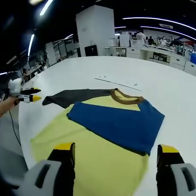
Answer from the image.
- Depth estimate for point (118,163), please. A rough figure will do. Say it as you would aloud.
- fifteen centimetres
- Depth estimate for the blue sleeve at (118,124), please. A rough figure will do. Say it as you would aloud.
- twenty-four centimetres
- Depth estimate for the brown collar at (127,96), please. A rough figure will do. Say it as you would aloud.
- thirty-four centimetres
- Depth estimate for point (137,48), please. A rough figure will do. Say it as you would aloud.
- one hundred eighty centimetres
- Depth estimate for point (85,54), please. A rough figure will do. Say it as you would aloud.
- two hundred eighty-nine centimetres
- Depth estimate for point (82,97), please. A rough figure will do. Say it as you would aloud.
- thirty-nine centimetres
